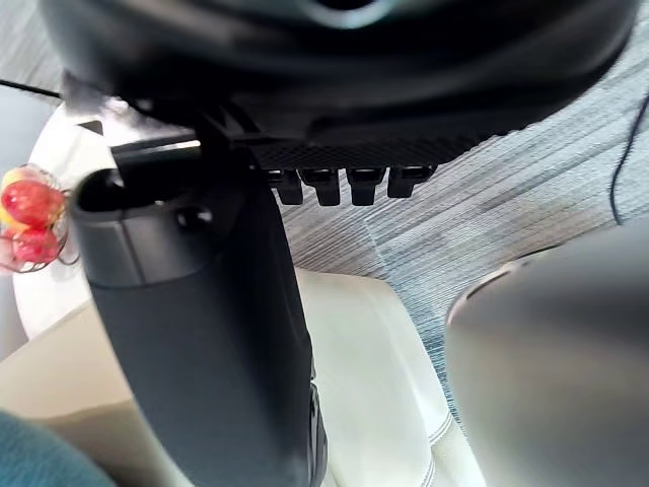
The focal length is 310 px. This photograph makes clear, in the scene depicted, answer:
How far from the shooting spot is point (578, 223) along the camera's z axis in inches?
18.73

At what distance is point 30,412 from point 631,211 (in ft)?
2.218

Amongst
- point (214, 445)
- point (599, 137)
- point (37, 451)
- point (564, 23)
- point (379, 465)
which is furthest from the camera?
point (599, 137)

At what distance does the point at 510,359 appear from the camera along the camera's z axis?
0.281 feet

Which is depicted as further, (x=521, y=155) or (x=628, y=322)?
(x=521, y=155)

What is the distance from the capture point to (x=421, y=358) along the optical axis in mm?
494

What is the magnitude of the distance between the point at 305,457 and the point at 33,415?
0.151 m

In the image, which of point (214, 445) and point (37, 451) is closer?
point (214, 445)

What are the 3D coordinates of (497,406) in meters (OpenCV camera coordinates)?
(0.047, 0.045, 0.087)

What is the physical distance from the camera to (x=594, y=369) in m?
0.073

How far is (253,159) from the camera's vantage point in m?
0.063

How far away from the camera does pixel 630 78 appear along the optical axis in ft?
1.518

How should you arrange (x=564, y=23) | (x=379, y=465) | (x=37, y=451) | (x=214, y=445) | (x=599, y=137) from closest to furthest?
1. (x=564, y=23)
2. (x=214, y=445)
3. (x=37, y=451)
4. (x=379, y=465)
5. (x=599, y=137)

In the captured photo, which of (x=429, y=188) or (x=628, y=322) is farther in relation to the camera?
(x=429, y=188)

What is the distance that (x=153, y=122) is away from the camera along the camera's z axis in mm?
48

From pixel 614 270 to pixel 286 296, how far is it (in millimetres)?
91

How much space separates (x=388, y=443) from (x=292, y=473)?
238 mm

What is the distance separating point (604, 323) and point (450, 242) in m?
0.495

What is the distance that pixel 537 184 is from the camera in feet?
1.651

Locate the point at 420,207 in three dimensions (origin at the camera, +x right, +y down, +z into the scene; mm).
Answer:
(165, -75, 578)

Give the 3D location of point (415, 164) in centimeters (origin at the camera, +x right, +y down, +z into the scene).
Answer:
(2.0, -2.0, 7.4)

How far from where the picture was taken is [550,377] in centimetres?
7.9
